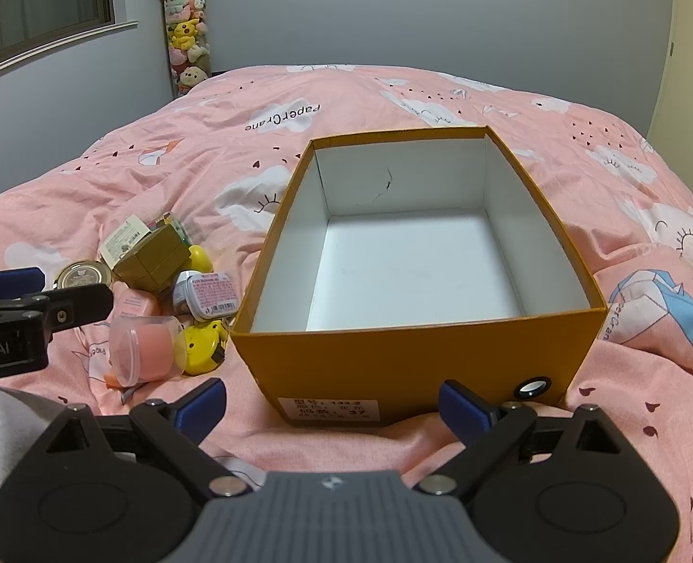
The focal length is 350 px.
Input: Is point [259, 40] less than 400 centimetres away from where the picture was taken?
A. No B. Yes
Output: B
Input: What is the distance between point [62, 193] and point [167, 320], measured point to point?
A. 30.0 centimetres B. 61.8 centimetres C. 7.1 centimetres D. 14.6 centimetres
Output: A
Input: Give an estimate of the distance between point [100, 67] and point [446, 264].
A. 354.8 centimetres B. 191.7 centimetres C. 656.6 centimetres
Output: B
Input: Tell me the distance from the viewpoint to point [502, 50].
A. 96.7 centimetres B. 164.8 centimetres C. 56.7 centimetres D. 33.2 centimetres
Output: B
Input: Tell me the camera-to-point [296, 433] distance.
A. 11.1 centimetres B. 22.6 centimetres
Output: B
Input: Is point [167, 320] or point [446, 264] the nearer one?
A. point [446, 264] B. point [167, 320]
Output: B
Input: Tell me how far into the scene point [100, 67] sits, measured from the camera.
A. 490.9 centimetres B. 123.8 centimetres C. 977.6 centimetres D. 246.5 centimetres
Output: B
